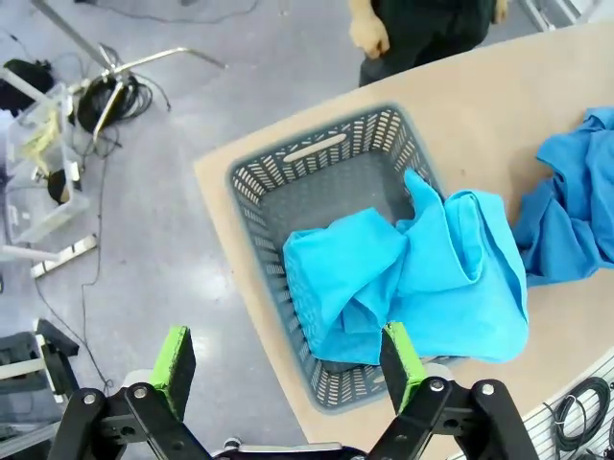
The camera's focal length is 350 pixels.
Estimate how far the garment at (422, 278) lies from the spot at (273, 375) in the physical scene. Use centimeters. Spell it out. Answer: One hundred ten centimetres
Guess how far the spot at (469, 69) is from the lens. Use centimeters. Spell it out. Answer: Fifty-one centimetres
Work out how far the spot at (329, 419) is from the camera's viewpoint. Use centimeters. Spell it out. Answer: Forty-six centimetres
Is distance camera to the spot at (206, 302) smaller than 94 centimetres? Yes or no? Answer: No
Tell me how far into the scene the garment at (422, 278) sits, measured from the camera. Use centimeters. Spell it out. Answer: Thirty-seven centimetres
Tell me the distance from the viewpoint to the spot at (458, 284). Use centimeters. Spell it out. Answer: Thirty-three centimetres
